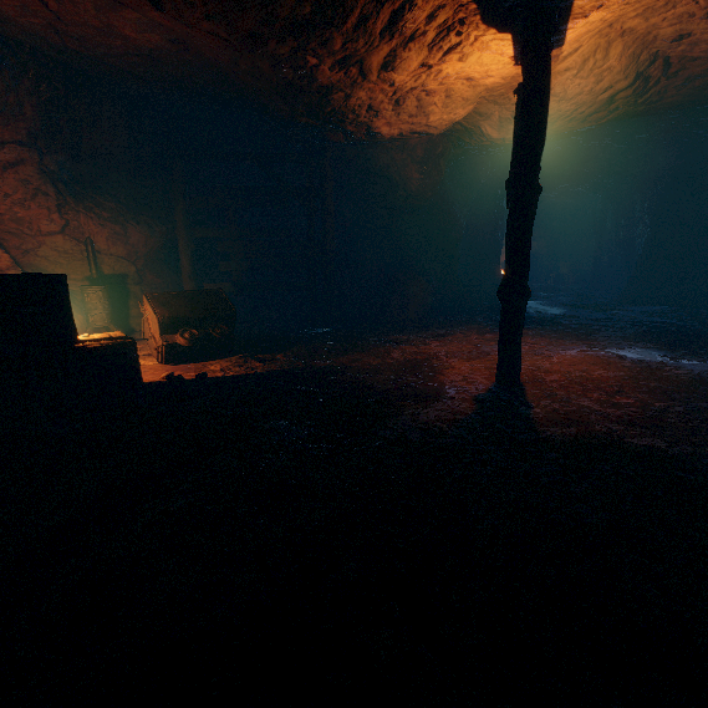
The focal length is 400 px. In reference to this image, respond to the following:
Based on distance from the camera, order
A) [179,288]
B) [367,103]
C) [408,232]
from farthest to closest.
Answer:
[408,232]
[179,288]
[367,103]

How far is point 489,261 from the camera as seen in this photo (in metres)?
15.3

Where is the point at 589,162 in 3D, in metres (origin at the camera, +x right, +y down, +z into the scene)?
(7.99, -6.50, 13.42)

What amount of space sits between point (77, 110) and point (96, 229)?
2287 mm

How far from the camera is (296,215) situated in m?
11.6

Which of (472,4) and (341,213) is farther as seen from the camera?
(341,213)

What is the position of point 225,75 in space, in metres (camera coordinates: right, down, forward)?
(-2.19, -4.79, 6.97)

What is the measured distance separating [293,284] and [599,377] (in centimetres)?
735

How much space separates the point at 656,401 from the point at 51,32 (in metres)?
10.2

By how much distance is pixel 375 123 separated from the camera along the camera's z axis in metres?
7.74

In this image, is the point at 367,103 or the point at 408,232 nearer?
the point at 367,103

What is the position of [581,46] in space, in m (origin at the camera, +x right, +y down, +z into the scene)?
(3.81, -5.14, 6.65)

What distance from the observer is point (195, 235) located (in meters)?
9.93

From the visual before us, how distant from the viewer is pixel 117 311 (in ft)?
32.0

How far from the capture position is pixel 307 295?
11.7 meters

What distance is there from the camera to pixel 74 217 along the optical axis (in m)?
8.72

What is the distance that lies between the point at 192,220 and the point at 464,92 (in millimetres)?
7174

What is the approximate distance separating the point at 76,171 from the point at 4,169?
1.51m

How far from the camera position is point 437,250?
1377 centimetres

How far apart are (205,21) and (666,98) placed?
8.89 m

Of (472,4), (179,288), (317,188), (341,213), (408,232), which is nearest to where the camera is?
(472,4)

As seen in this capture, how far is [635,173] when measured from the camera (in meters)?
13.4

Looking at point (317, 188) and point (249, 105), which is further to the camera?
point (317, 188)
